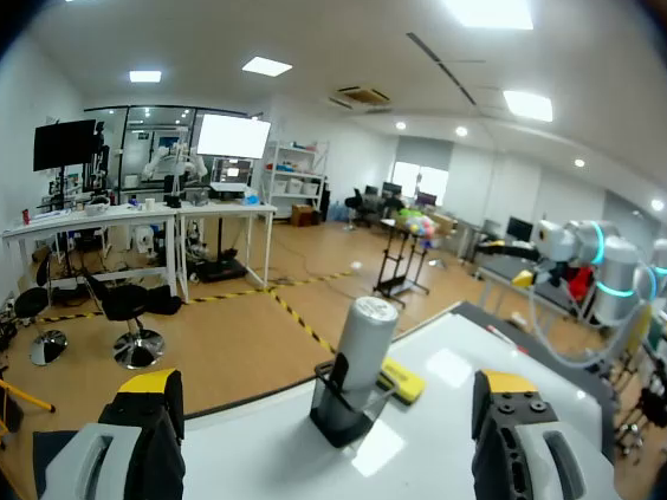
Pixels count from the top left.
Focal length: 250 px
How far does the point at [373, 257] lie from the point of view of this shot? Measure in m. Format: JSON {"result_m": 3.71}
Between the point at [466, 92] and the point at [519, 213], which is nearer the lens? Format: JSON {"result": "point at [466, 92]"}
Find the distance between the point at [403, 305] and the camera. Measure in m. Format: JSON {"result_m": 2.43}
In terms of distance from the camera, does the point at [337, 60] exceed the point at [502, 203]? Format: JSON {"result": false}
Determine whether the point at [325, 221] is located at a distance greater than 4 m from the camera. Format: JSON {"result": true}
